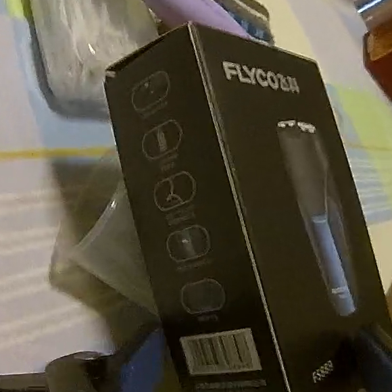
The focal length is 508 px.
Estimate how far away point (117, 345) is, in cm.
17.3
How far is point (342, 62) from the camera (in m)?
0.55
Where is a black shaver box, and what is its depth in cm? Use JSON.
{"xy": [245, 218], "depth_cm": 13.2}
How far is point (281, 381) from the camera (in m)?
0.13
